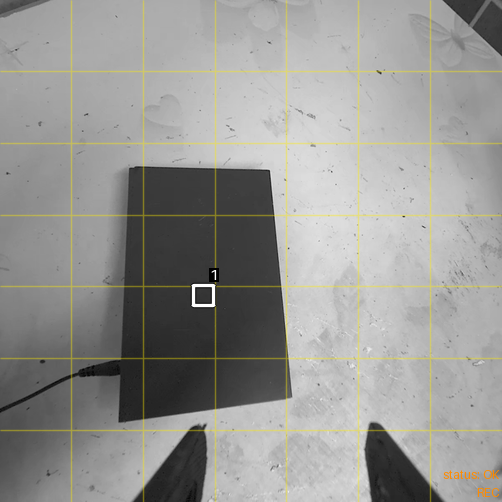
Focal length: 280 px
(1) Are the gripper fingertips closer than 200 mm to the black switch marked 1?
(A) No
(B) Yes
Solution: (B)
